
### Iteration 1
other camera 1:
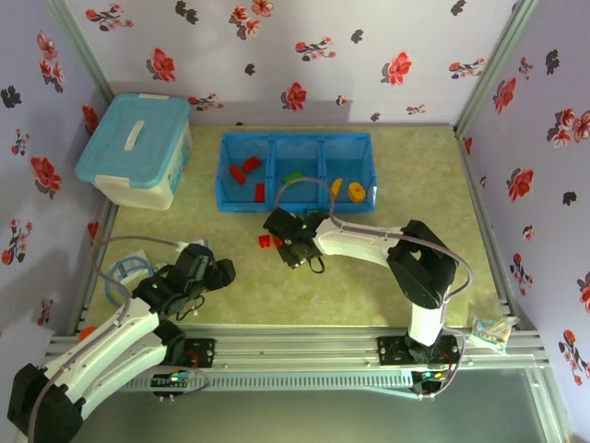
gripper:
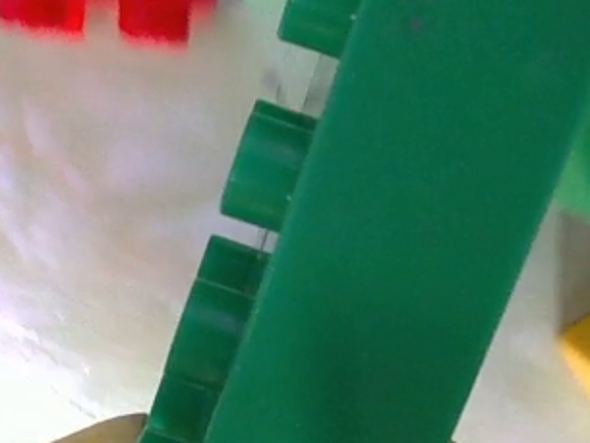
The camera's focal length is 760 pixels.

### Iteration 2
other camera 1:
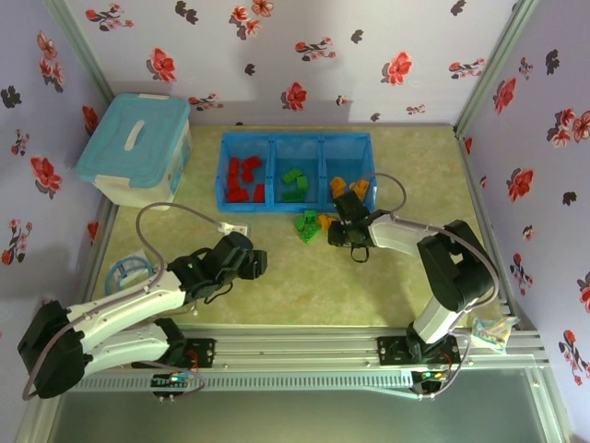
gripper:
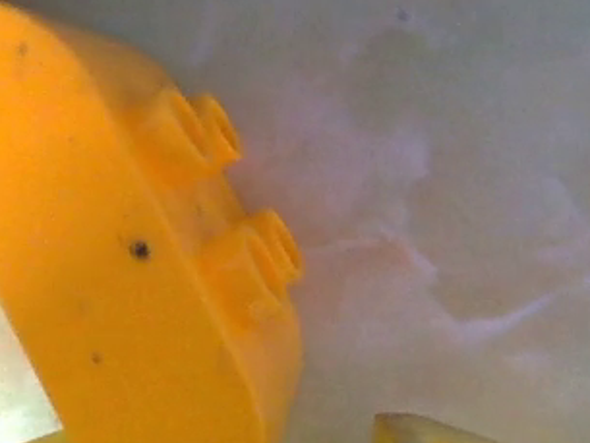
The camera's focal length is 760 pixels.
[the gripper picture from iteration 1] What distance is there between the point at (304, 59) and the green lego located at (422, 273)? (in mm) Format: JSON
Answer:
{"answer_mm": 67}
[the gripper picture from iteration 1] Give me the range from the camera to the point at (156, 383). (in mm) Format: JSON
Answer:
{"answer_mm": 131}
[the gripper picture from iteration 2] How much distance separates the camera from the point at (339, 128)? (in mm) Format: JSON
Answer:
{"answer_mm": 96}
